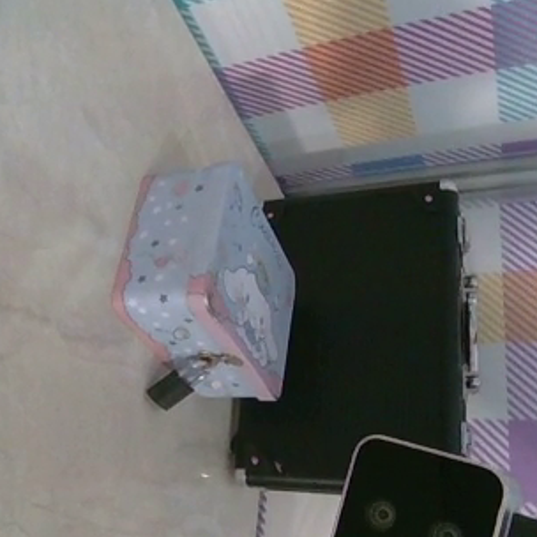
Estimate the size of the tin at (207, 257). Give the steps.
True size ~ 17.8 cm
Endpoints: (195, 391), (217, 165)
Size in pixels = sqrt((217 - 195)**2 + (391 - 165)**2) = 227 px
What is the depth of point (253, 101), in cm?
78.1
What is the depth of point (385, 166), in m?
0.88
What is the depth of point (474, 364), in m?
0.63
